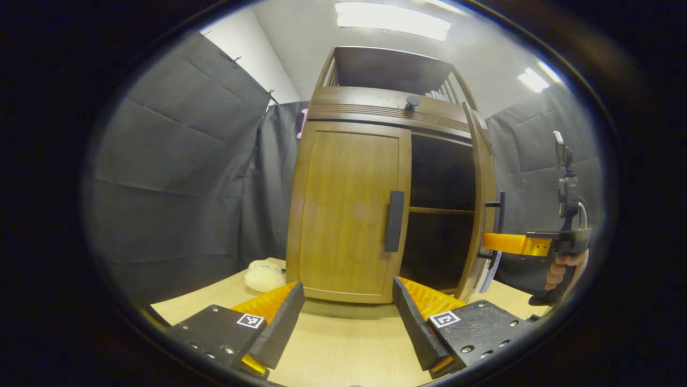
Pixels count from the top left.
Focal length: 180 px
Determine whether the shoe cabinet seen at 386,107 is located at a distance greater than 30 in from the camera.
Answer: No.
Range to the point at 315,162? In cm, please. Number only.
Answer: 33.9
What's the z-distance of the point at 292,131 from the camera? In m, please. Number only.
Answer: 1.081
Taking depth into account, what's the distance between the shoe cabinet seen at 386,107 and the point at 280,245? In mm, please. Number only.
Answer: 1099
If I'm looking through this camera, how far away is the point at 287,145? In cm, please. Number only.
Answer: 108.0
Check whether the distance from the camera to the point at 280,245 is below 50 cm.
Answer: No.
